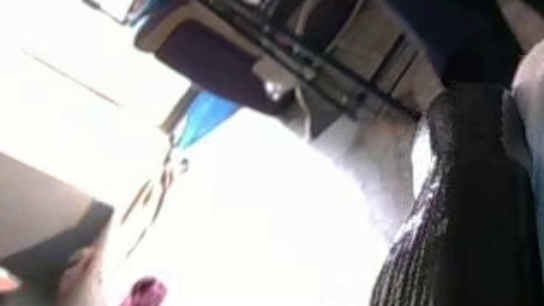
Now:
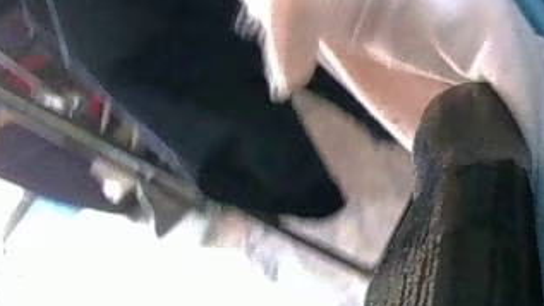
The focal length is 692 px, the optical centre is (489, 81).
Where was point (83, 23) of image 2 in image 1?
out of view
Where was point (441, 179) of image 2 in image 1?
on the gripper
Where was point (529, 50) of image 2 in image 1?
moved
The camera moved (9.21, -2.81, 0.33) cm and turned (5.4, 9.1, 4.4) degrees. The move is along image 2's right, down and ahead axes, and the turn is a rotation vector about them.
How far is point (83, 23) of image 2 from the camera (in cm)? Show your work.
Match in image 1: out of view, so can't triangulate
Estimated depth ≈ 48.8 cm
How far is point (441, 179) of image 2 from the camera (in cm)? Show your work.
Match in image 1: it moves with the camera, so can't triangulate
Estimated depth ≈ 7.0 cm
